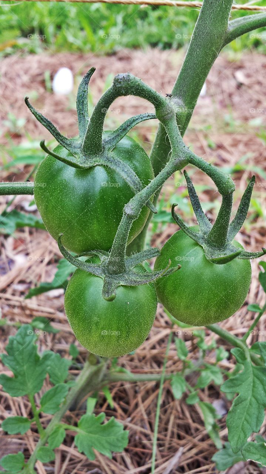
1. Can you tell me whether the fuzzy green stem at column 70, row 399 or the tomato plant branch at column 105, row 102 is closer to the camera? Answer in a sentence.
It looks like the tomato plant branch is nearer.
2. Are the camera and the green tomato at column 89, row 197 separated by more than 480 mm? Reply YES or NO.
NO
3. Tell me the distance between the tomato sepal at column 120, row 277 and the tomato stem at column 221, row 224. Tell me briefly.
Estimated: 51 mm.
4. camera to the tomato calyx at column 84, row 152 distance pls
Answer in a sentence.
That's 271 mm.
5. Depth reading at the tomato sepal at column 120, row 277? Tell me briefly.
Roughly 274 mm.
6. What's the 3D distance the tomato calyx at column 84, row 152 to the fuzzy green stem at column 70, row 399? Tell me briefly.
Straight line: 161 mm.
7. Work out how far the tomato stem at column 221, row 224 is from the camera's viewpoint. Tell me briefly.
Estimated at 279 mm.
